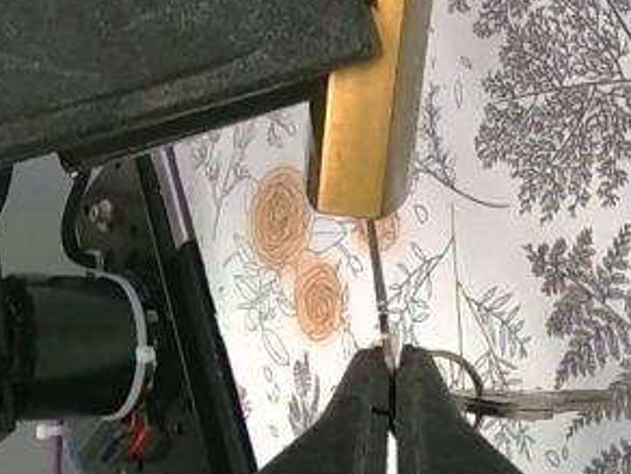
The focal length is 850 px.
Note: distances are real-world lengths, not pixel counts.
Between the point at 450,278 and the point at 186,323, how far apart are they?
15.2 cm

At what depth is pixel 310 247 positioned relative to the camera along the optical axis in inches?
12.28

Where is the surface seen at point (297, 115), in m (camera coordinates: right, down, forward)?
(-0.006, -0.046, 0.327)

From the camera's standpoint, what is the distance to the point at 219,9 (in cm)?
10.0

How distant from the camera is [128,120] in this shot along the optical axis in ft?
0.335

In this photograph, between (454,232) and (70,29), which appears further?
(454,232)

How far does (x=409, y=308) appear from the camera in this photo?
0.269 m

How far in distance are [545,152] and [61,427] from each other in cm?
33.4

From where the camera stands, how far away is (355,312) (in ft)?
0.949

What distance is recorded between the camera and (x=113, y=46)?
0.335 ft

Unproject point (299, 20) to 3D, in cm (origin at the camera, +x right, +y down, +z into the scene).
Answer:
(-0.2, -2.5, 9.9)

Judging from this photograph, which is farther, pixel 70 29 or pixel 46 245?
pixel 46 245

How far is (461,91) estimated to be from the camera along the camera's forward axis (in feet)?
0.850

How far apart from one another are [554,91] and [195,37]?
6.07 inches

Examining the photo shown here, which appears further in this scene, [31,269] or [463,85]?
[31,269]

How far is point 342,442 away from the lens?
0.097 m

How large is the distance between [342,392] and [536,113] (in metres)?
0.144
